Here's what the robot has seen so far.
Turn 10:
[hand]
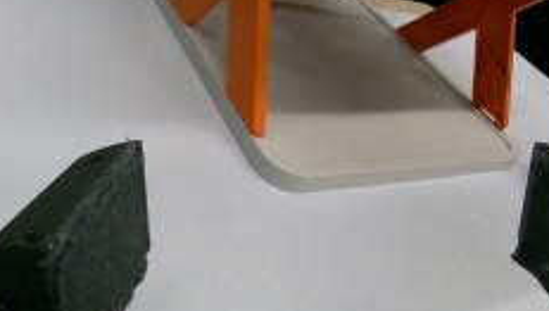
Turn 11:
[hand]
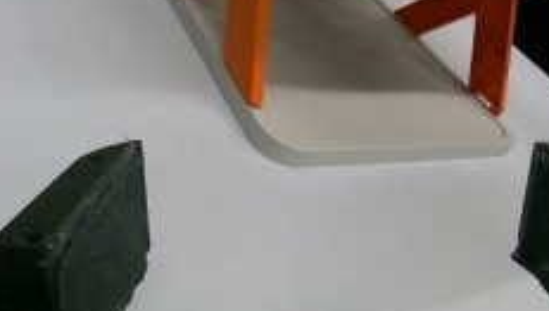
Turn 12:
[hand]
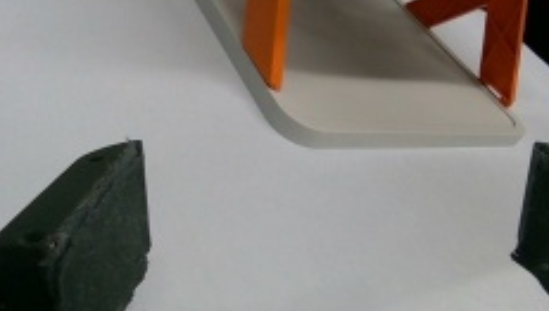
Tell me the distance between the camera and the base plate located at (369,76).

34 centimetres

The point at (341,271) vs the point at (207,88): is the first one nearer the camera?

yes

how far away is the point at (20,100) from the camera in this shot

20 centimetres

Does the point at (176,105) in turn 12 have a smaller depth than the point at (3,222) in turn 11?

no

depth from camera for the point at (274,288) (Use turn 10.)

22 centimetres

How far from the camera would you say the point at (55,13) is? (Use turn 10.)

31 centimetres

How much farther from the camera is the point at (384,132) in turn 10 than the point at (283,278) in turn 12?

14 centimetres

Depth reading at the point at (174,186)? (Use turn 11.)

22 centimetres

